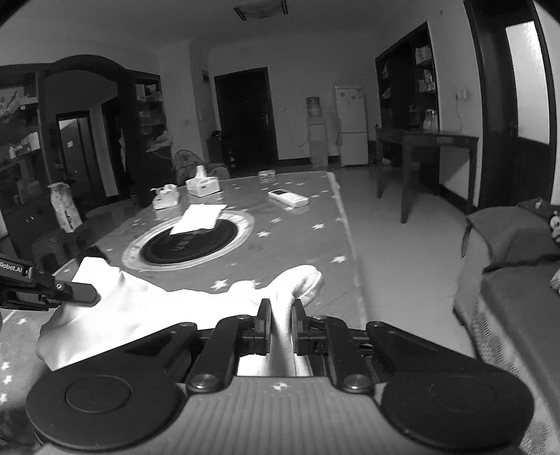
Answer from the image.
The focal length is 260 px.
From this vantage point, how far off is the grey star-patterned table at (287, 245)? 0.47 m
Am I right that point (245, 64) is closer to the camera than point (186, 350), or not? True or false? false
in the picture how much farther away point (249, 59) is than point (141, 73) 1.04 m
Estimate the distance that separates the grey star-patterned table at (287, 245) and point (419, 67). 3.47 m
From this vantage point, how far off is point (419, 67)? 2.42 m
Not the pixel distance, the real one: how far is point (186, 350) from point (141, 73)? 4.39 m
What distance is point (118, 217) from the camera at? 3.40 m
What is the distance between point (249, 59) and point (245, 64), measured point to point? 0.13 m
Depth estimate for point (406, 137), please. 1.72 m
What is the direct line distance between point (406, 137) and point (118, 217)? 3.84 m
